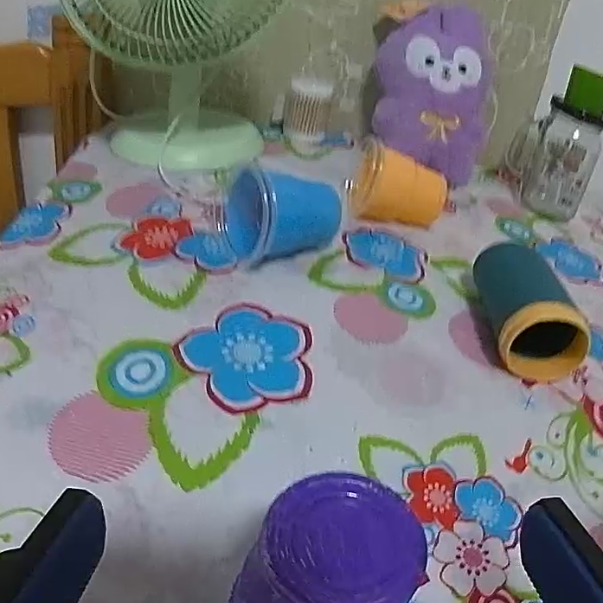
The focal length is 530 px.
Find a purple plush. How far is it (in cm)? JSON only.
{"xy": [431, 63], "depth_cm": 53.1}
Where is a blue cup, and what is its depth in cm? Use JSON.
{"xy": [277, 215], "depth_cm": 36.4}
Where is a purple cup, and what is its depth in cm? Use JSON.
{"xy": [330, 574], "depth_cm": 14.7}
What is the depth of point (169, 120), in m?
0.541
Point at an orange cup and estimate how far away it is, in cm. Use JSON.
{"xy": [392, 188], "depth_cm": 45.4}
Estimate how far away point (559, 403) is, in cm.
33.9
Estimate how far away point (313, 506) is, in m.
0.162
